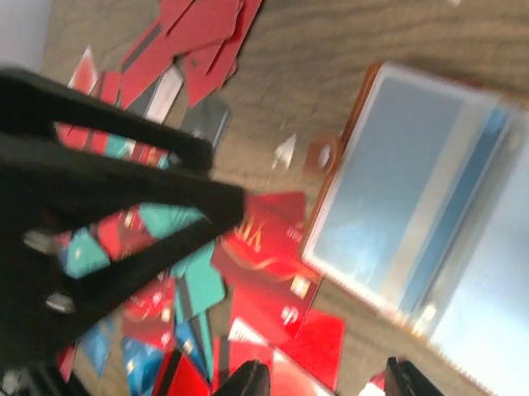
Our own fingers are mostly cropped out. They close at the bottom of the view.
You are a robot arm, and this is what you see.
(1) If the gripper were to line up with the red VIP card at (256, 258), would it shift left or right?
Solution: left
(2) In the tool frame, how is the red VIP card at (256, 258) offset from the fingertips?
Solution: 41 millimeters to the left; 41 millimeters down; 140 millimeters forward.
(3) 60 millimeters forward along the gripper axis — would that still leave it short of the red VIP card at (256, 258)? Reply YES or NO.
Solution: YES.
